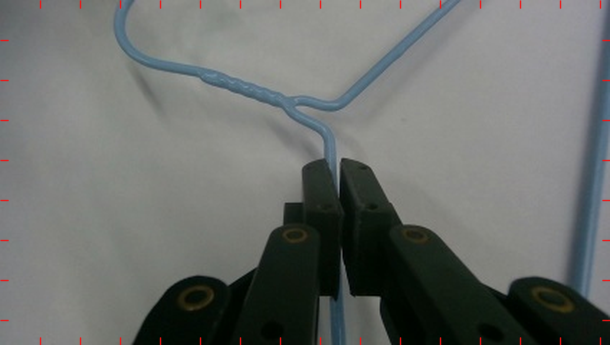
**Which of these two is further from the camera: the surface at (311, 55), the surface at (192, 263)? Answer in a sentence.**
Ranking the surface at (311, 55) and the surface at (192, 263) by depth, the farther comes out as the surface at (311, 55).

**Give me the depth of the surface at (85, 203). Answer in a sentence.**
The surface at (85, 203) has a depth from the camera of 5.3 inches.

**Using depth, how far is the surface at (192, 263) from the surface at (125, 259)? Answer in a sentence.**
Measured point to point, the surface at (192, 263) and the surface at (125, 259) are 1.1 inches apart.

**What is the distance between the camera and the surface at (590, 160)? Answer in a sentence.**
The camera sees the surface at (590, 160) at a depth of 4.8 inches.

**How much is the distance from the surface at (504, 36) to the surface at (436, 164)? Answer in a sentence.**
Measured in 3D, the distance from the surface at (504, 36) to the surface at (436, 164) is 2.8 inches.

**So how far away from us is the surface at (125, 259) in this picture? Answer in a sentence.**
Along the camera's viewing axis, the surface at (125, 259) is 5.0 inches out.

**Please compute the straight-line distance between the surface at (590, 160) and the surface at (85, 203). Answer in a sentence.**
The distance separating the surface at (590, 160) and the surface at (85, 203) is roughly 8.2 inches.

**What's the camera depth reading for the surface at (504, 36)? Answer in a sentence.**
The z-distance from the camera to the surface at (504, 36) is 5.6 inches.

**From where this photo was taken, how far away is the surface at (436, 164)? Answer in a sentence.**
The surface at (436, 164) has a depth from the camera of 5.0 inches.

